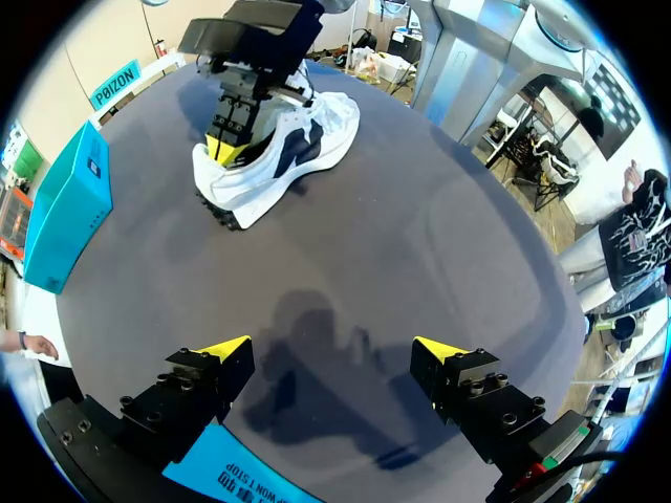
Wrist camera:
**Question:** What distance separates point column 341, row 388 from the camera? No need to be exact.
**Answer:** ~23 cm

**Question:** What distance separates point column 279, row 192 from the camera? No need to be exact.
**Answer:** ~28 cm

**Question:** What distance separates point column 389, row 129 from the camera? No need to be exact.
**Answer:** ~37 cm

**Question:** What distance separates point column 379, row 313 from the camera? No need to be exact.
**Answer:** ~26 cm

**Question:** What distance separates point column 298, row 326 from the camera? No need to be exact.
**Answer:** ~25 cm

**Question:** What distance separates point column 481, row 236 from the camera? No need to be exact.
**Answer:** ~31 cm

